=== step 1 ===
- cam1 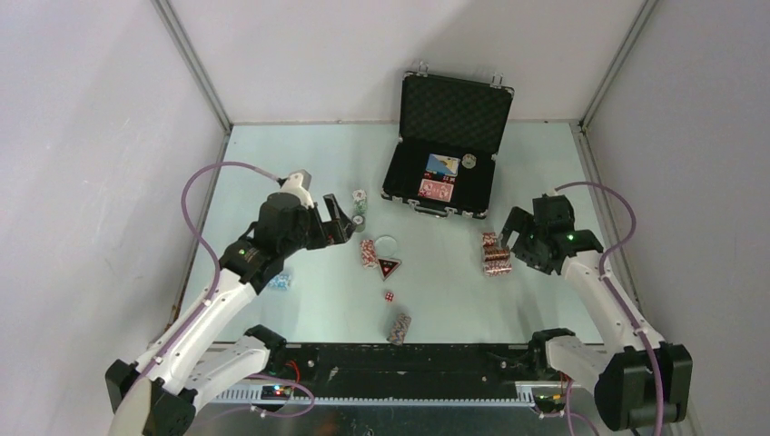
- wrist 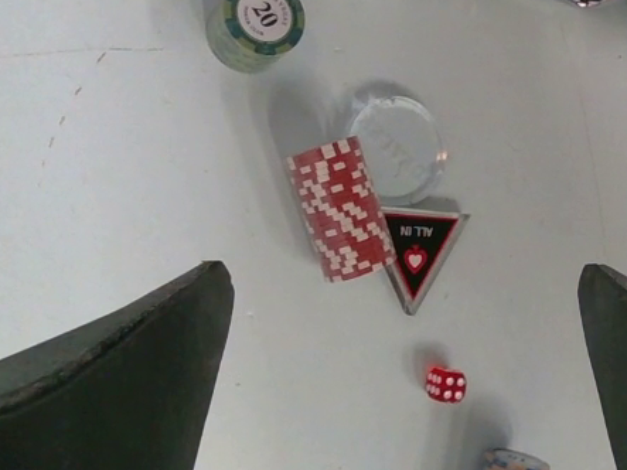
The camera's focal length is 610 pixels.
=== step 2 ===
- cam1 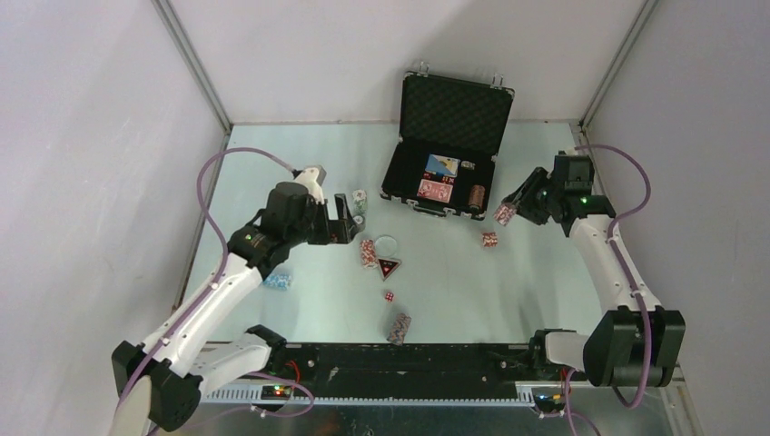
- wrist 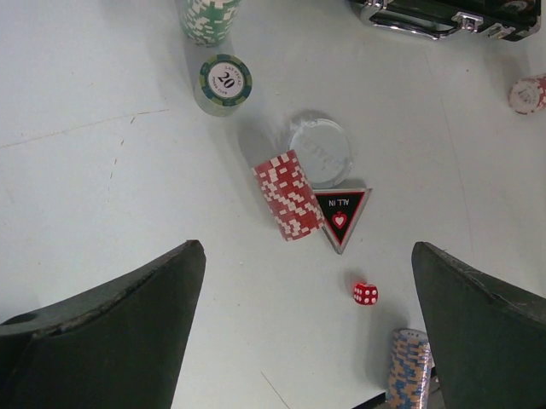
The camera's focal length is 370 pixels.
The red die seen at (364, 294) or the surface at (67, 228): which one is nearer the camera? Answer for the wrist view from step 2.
surface at (67, 228)
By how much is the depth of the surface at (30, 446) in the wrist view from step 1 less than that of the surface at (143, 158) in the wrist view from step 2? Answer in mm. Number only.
221
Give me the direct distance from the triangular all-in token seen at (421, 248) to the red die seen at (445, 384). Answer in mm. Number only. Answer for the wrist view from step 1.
80
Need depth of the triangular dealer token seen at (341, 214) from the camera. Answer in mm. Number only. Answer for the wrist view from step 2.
338
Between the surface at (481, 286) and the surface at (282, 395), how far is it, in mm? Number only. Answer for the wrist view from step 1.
138
